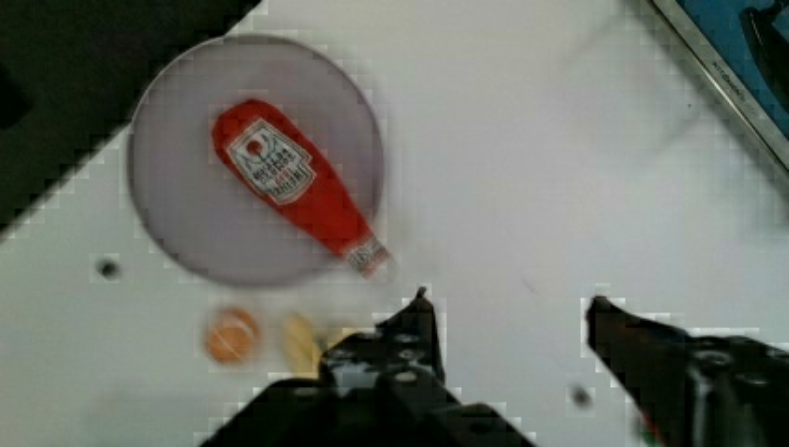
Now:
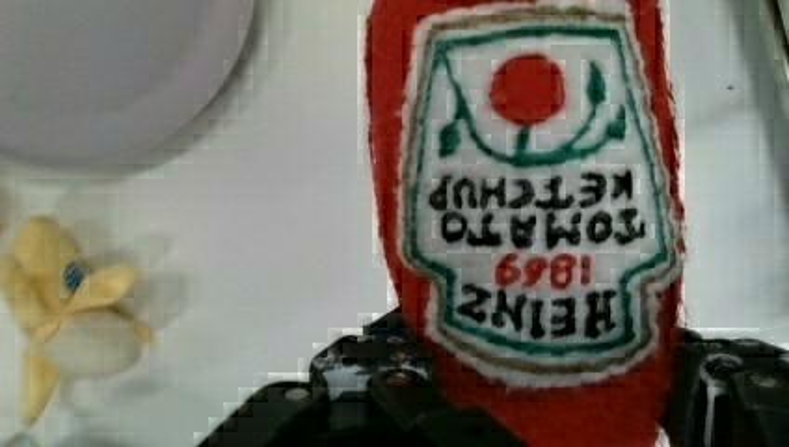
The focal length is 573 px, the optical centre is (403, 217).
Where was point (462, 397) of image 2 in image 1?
moved
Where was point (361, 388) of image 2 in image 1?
on the gripper
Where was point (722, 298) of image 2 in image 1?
[488, 165]
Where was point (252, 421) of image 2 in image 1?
on the gripper
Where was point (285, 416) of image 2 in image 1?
on the gripper
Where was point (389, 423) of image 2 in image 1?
on the gripper
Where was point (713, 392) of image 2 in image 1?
on the gripper
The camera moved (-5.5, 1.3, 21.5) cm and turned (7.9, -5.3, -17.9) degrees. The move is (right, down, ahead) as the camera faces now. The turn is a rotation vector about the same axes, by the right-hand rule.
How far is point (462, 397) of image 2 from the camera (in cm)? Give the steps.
Same point in image 1: it moved, so can't triangulate
Depth ~ 12.3 cm
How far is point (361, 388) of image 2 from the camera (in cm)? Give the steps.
Same point in image 1: it moves with the camera, so can't triangulate
Depth ~ 11.1 cm
